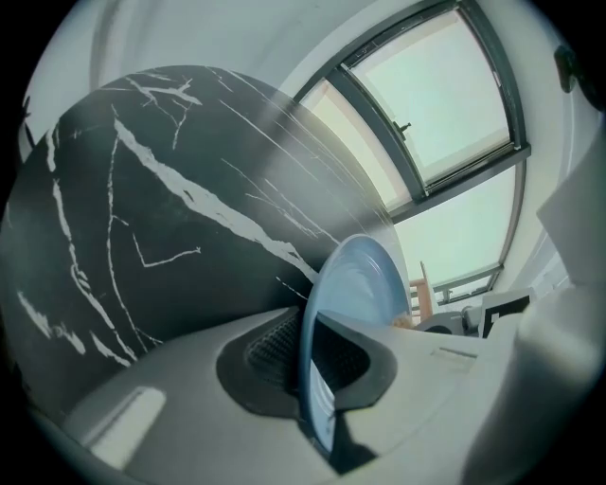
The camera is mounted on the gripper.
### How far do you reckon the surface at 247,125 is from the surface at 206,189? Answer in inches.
5.1 in

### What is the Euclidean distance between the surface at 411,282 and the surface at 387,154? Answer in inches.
34.0 in

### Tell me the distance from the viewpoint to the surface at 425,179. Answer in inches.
28.3 in

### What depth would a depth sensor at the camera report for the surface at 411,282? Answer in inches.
33.8 in

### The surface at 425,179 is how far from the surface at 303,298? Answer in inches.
43.2 in

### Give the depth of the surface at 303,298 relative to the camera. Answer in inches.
4.7 in

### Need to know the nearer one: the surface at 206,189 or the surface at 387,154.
the surface at 206,189

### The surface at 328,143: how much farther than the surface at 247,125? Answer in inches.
7.5 in

